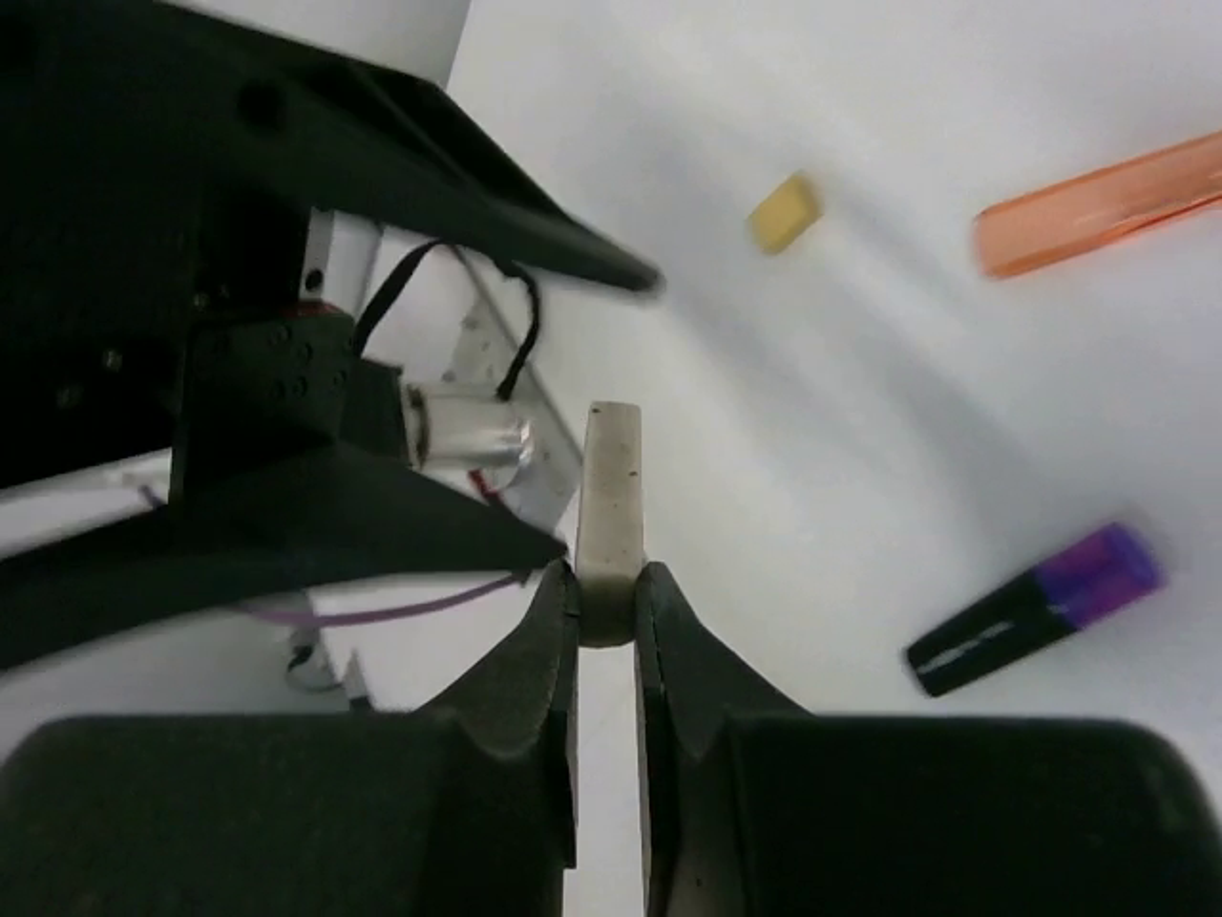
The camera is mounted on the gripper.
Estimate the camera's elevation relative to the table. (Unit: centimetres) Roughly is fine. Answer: The camera is at 30 centimetres.
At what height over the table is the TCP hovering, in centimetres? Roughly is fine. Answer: The drop is 21 centimetres.
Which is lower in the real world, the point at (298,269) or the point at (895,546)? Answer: The point at (895,546) is lower.
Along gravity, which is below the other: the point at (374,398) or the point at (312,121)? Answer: It's the point at (374,398).
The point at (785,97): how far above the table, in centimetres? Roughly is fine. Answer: It's 0 centimetres up.
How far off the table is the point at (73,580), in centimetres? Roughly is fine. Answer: It's 29 centimetres up.
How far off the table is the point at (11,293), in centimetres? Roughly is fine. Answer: It's 30 centimetres up.
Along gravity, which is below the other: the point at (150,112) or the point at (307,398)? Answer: The point at (307,398) is lower.
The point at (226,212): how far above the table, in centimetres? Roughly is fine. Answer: It's 26 centimetres up.
